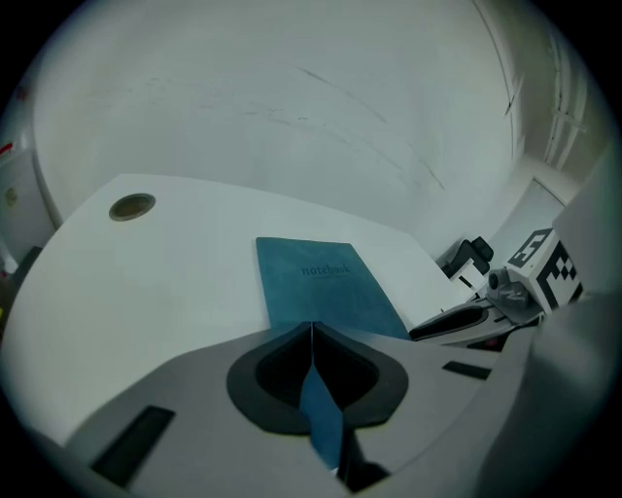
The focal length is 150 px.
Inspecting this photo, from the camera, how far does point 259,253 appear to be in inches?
6.30

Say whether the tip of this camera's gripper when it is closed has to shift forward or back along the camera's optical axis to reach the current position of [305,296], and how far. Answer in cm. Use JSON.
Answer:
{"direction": "forward", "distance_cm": 3.0}

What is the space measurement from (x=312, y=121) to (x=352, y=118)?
134 mm

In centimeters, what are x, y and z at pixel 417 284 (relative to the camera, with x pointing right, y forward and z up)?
(22.7, 26.7, -7.3)

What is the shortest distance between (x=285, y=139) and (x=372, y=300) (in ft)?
1.520

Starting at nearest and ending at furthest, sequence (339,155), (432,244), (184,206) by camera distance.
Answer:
(184,206)
(339,155)
(432,244)

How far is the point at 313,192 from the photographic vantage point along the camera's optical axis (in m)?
0.513

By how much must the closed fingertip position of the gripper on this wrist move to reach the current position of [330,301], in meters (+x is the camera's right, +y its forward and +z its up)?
(0.013, 0.036, 0.001)

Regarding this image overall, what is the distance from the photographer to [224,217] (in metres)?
0.180

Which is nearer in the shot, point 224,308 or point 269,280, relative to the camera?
point 224,308

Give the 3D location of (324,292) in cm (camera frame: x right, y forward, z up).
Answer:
(1.5, 14.9, -4.4)

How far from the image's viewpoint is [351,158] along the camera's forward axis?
0.462m

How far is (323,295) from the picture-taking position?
147mm

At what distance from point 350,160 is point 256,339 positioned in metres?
0.569

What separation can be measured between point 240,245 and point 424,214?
1.073 m

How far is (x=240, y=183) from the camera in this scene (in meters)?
0.414

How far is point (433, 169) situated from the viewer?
1.902 ft

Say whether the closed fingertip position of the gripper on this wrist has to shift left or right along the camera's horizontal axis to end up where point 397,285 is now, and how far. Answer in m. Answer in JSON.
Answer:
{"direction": "right", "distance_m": 0.143}

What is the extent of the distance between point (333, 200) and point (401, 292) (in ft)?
1.437

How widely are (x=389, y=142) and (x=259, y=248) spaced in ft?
2.013

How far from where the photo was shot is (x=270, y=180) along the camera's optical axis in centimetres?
44.0

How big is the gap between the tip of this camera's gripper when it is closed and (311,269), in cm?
6.0

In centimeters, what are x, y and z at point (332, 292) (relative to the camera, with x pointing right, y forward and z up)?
(2.4, 15.3, -4.6)

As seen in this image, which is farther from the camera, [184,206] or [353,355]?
[184,206]

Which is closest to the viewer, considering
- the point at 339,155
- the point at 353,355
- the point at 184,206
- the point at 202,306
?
the point at 353,355

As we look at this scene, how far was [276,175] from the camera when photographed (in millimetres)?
436

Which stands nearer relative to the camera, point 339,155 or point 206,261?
point 206,261
